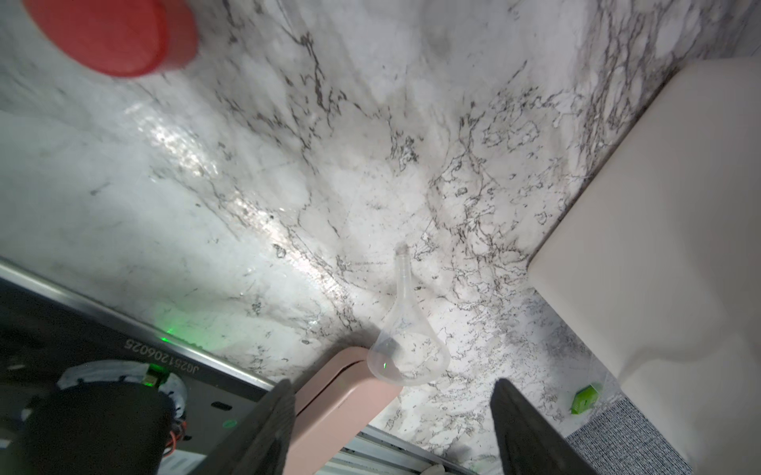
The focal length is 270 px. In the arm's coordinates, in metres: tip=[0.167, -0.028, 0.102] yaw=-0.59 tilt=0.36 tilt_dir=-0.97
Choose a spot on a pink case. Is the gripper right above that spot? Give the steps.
Pink case: at (342, 403)
Going straight down, the gripper lands at: (337, 242)
Gap right in the image ~ -0.016 m
Gap up in the image ~ -0.104 m
Image right, in the arm's axes = (cos(yaw), sin(yaw)) = (cos(-0.59), sin(-0.59)) = (0.831, -0.556)
Image up, in the arm's axes = (-sin(yaw), cos(yaw)) = (0.556, 0.831)
Move = gap right * image right + gap up * image up = -0.016 * (0.831, -0.556) + (-0.104) * (0.556, 0.831) = (-0.071, -0.078) m
New position = tip + move = (0.167, -0.028) + (-0.071, -0.078) = (0.096, -0.106) m
Length of the move = sqrt((-0.071)**2 + (-0.078)**2) = 0.105 m
Lined up (within 0.02 m)? 0.105 >= 0.02, so no
